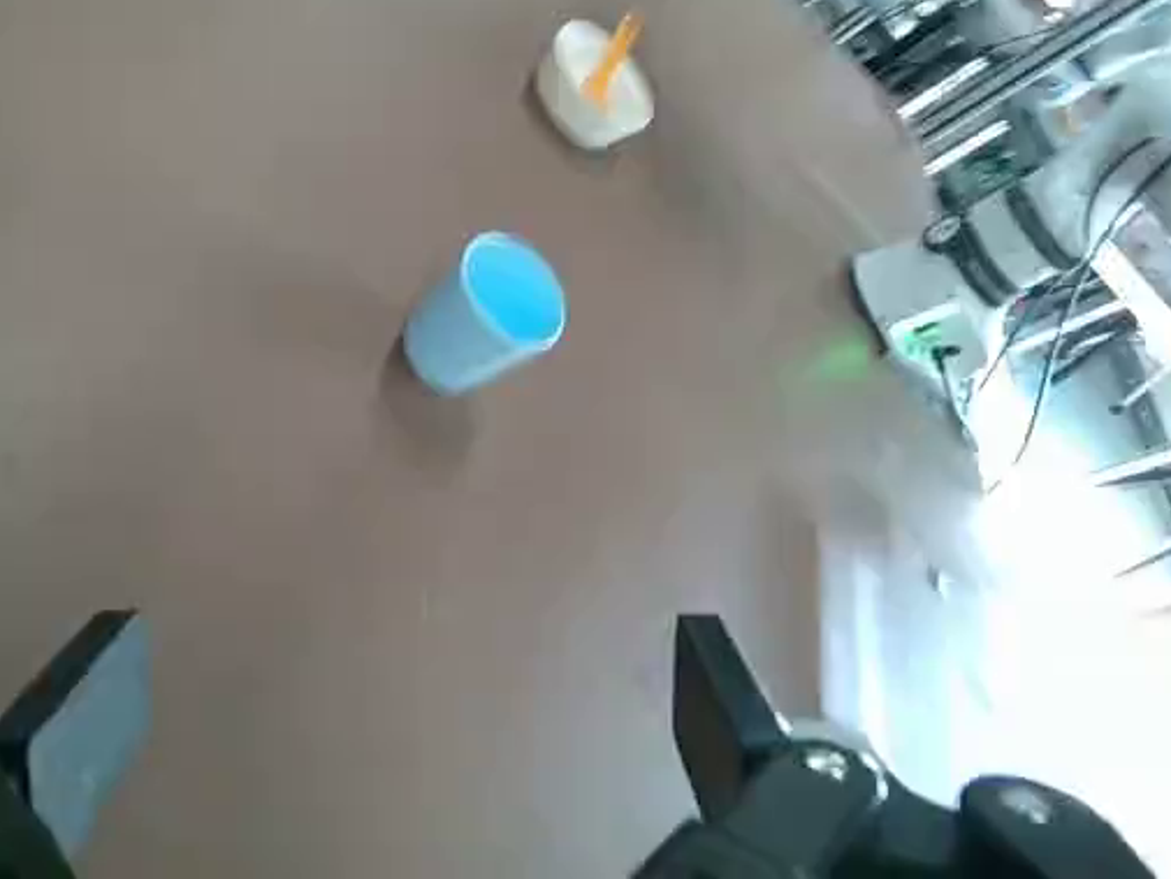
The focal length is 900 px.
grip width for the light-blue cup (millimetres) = 71
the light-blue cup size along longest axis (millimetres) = 106
